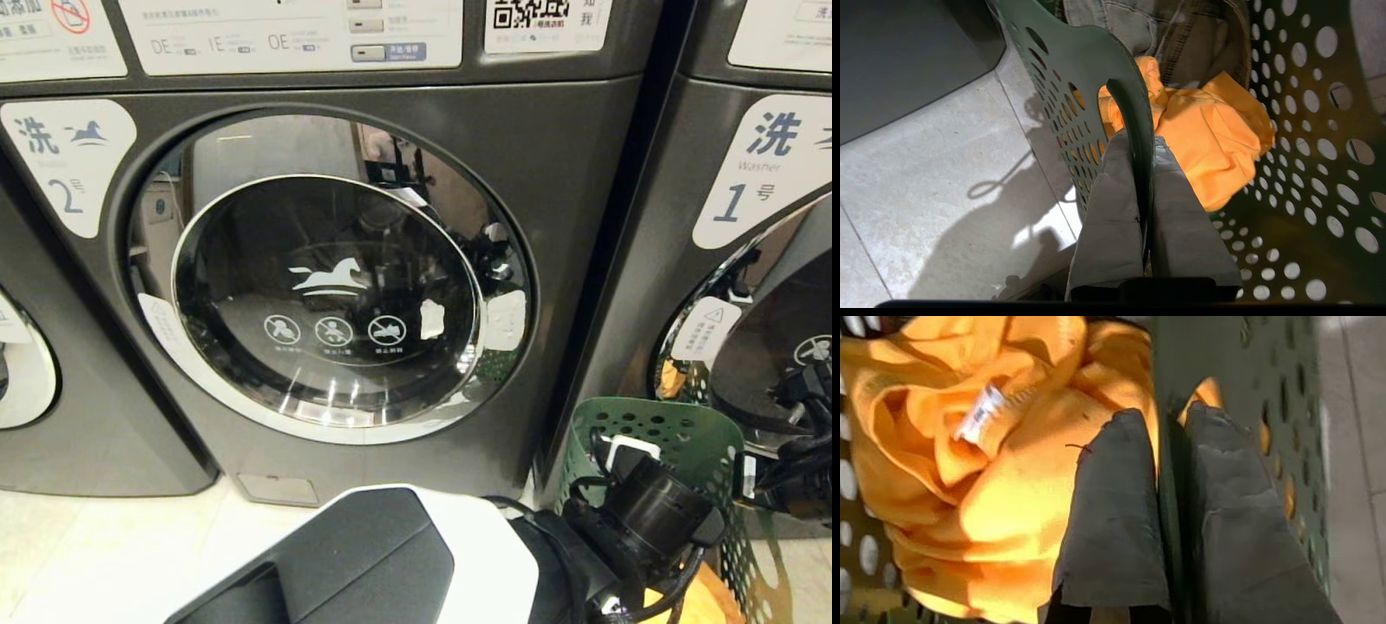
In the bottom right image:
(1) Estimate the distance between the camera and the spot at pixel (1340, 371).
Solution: About 0.615 meters.
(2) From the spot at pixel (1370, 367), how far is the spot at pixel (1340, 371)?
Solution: Close to 0.027 meters.
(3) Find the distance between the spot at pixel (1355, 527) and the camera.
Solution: It's roughly 0.660 meters from the lens.
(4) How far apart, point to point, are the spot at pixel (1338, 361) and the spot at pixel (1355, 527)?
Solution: Roughly 0.165 meters.
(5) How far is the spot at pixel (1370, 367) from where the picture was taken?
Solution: About 0.612 meters from the camera.
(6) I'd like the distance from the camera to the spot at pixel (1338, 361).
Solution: 0.613 meters from the camera.
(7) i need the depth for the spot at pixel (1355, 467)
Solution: Its depth is about 0.642 meters.
